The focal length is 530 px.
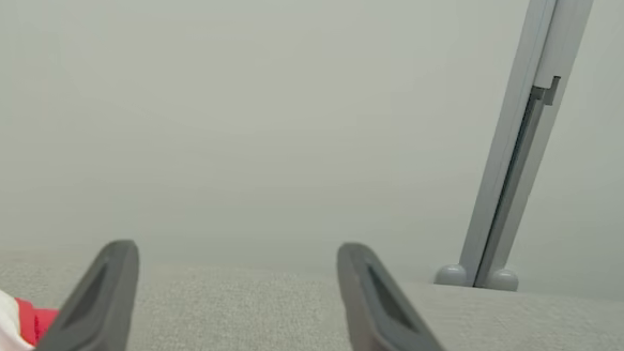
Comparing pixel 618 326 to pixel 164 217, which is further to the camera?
pixel 164 217

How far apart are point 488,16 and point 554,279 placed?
1.236 ft

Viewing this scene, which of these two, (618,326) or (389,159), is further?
(389,159)

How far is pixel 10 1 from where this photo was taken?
61.4 centimetres

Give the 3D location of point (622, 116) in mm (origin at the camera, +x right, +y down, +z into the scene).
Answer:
(379, -71, 687)

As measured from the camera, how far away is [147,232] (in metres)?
0.72

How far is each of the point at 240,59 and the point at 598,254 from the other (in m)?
0.55

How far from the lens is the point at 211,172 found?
69.3cm

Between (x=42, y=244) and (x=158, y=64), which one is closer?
(x=158, y=64)

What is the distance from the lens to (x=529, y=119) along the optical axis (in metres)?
0.70

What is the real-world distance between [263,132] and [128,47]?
0.20 meters

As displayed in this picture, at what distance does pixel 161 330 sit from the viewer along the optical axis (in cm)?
32.5

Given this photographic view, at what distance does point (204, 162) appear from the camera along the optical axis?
0.69 metres

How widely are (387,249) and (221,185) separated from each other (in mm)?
245

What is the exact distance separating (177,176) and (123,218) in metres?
0.10

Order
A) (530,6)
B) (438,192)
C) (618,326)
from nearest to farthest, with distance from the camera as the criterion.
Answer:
(618,326)
(530,6)
(438,192)

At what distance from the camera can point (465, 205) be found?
719 mm

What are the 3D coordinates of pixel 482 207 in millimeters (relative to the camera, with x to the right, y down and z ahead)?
(225, 44, 722)

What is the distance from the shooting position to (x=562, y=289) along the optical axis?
766 millimetres

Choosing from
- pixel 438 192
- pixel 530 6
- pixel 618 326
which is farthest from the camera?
pixel 438 192

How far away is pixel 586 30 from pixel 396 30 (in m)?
0.22

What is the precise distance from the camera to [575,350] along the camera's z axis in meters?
0.36

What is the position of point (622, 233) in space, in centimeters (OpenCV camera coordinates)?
(41.5, 8.0, 74.0)
